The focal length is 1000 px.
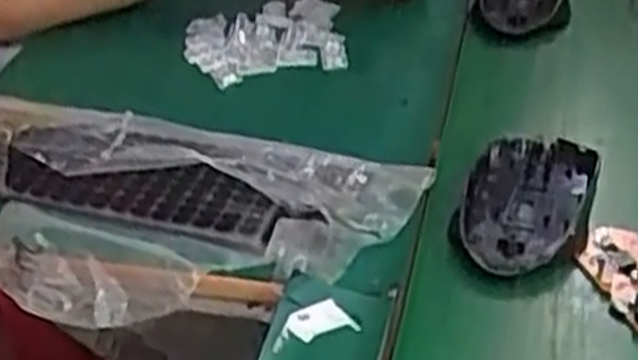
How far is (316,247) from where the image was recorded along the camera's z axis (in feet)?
1.606

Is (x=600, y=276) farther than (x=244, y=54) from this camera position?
No

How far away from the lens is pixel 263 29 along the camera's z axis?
67.8 centimetres

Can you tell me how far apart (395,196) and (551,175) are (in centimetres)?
9.0

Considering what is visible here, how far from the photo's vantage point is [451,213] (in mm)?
522

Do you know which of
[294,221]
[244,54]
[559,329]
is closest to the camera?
[559,329]

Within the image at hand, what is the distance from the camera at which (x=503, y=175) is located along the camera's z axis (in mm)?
541

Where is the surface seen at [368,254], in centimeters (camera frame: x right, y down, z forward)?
(2.4, 3.6, 48.0)

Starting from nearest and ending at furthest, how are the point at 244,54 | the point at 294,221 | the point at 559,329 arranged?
the point at 559,329 → the point at 294,221 → the point at 244,54

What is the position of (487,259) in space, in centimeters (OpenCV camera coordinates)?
(8.3, 3.9, 49.3)

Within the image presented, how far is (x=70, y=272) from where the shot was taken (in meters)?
0.493

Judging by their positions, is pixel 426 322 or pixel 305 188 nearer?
pixel 426 322

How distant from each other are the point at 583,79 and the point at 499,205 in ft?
0.751

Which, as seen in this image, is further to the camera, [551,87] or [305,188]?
[551,87]

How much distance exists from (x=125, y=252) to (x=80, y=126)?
4.02 inches

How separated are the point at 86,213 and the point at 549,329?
0.814 ft

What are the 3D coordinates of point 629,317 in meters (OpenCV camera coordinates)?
(0.139, 0.062, 0.453)

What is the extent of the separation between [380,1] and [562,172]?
224mm

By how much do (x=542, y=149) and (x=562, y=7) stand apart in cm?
18.0

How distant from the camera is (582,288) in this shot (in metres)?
0.479

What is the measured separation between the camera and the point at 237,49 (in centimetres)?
66.4

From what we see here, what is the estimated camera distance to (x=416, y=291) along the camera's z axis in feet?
1.540

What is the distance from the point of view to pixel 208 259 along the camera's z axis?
49.1 cm
